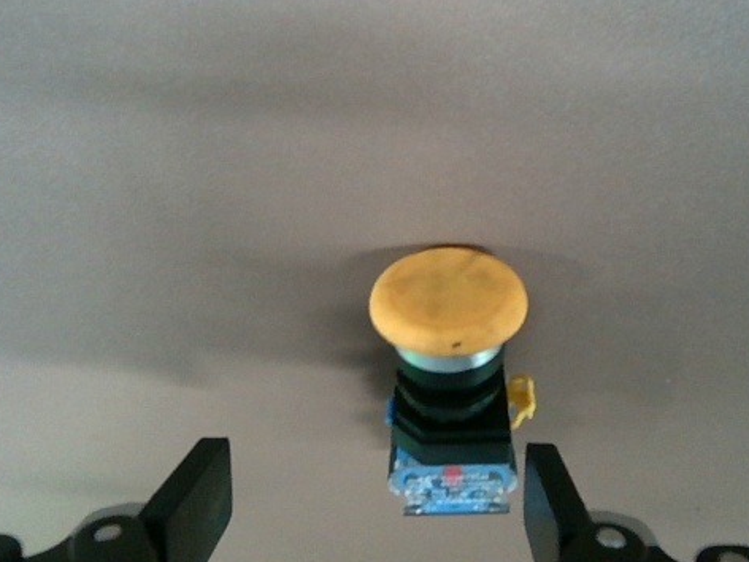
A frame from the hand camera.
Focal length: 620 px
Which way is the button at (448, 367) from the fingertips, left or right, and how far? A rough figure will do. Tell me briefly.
Estimate: 18 millimetres to the right.
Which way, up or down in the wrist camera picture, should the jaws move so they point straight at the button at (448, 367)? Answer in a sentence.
Shift up, then it points at the button at (448, 367).
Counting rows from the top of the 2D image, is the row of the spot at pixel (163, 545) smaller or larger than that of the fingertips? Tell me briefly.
The row number is larger for the spot at pixel (163, 545).
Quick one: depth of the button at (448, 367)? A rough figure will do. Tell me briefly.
About 146 millimetres from the camera.
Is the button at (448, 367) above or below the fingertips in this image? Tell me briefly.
In the image, the button at (448, 367) is above the fingertips.
